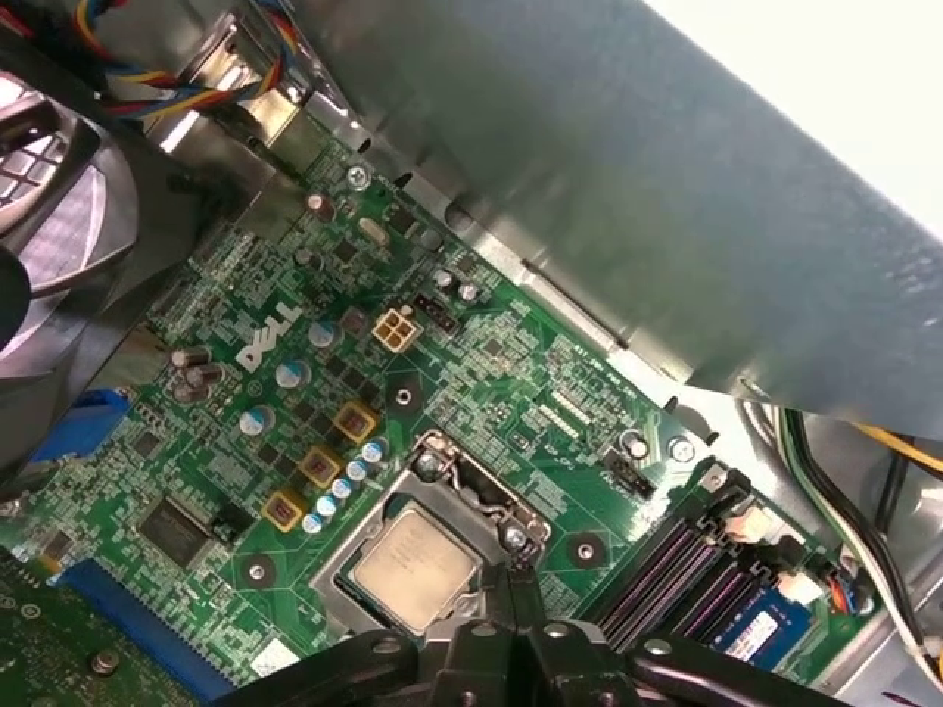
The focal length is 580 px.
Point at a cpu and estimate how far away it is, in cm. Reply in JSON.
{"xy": [416, 567], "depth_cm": 18.1}
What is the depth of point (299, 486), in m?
0.19
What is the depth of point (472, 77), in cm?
8.1
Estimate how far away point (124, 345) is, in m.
0.17
